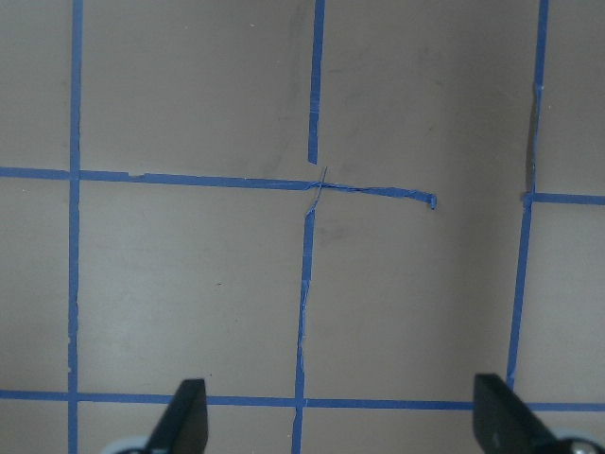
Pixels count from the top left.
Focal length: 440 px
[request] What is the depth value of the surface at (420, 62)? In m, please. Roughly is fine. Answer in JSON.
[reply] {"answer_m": 0.46}
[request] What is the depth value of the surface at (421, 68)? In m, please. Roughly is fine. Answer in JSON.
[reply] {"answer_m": 0.46}
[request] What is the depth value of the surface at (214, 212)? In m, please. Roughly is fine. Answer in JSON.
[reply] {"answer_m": 0.46}
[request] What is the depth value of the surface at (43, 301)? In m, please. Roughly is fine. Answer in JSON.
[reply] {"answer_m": 0.47}
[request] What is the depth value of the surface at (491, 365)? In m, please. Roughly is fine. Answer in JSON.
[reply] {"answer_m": 0.50}
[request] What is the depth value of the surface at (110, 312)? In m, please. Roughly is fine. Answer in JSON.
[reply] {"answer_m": 0.47}
